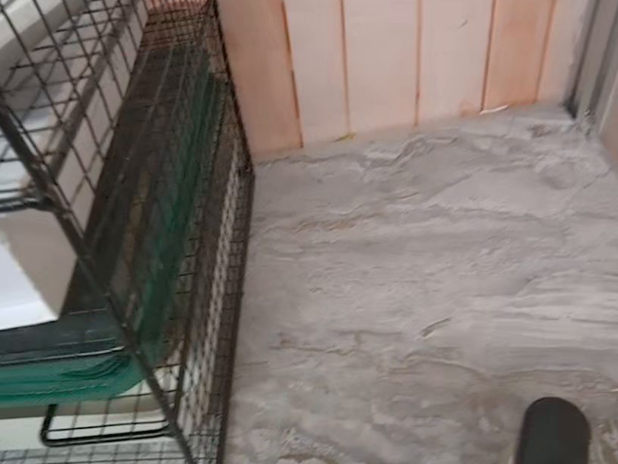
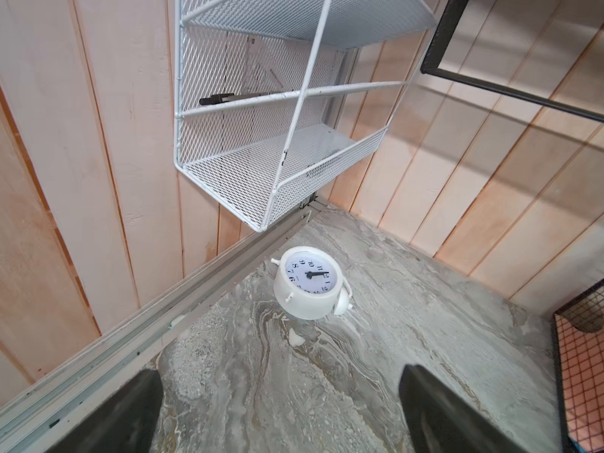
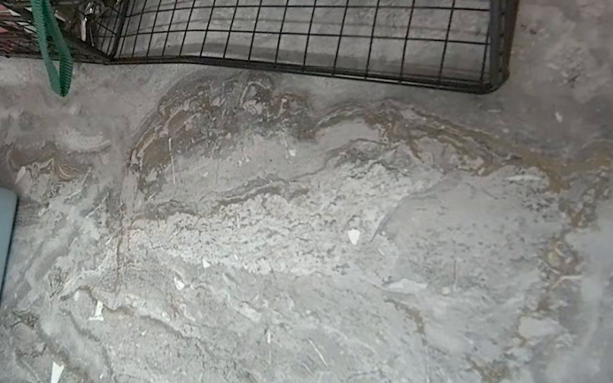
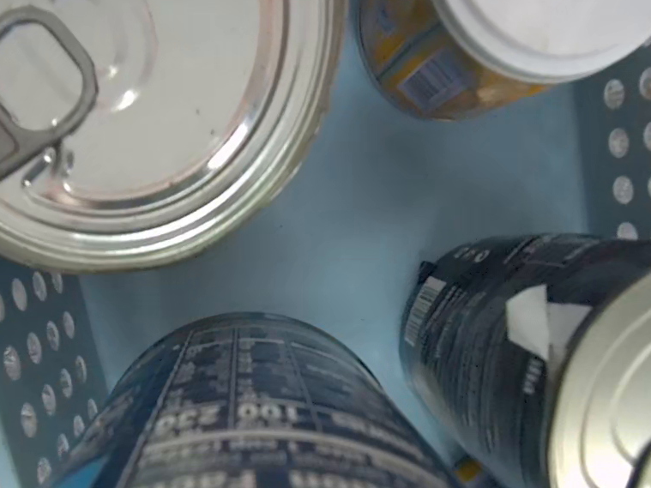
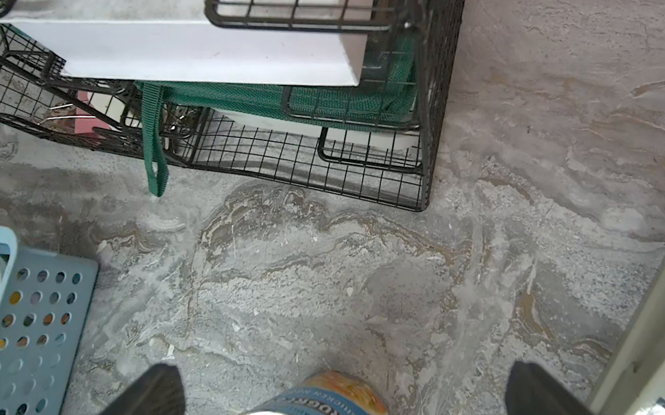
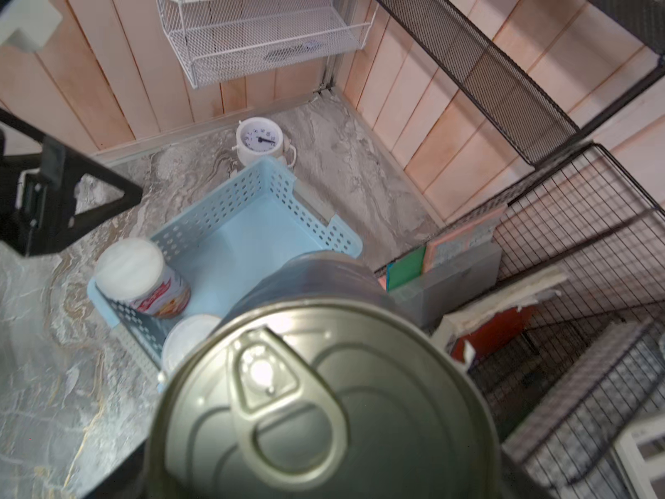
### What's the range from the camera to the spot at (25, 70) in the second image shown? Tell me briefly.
Maybe 5.7 inches.

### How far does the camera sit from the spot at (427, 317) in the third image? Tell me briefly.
Maybe 9.0 inches.

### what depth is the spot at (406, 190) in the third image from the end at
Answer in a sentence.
The spot at (406, 190) in the third image from the end sits about 8.7 inches away.

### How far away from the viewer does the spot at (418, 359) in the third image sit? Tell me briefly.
Approximately 9.0 inches.

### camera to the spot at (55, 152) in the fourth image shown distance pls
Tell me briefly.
Looks like 3.8 inches.

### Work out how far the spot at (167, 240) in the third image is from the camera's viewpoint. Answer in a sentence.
The spot at (167, 240) in the third image sits about 11.1 inches away.

